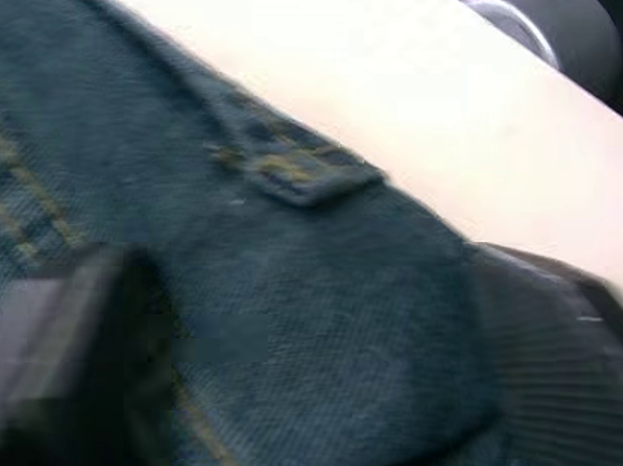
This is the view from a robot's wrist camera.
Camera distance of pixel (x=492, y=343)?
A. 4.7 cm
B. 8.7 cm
B.
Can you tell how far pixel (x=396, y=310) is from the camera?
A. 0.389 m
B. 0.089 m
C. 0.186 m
B.
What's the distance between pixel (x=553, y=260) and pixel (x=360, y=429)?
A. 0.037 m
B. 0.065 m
A.
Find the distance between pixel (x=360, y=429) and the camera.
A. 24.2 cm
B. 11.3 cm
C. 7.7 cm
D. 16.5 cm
C.
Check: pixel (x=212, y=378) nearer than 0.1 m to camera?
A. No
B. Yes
B.
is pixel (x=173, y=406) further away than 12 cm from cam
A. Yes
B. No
B.
